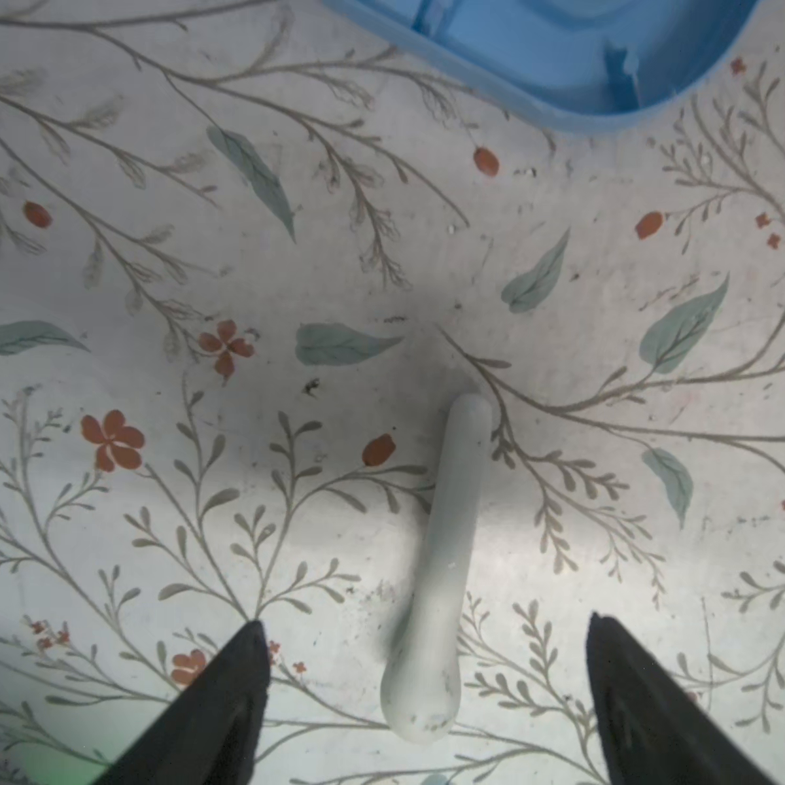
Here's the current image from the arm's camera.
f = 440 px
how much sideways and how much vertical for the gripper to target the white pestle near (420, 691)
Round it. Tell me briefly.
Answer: Move 0.00 metres left and 0.04 metres down.
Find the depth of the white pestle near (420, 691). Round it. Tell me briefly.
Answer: Estimated at 0.13 metres.
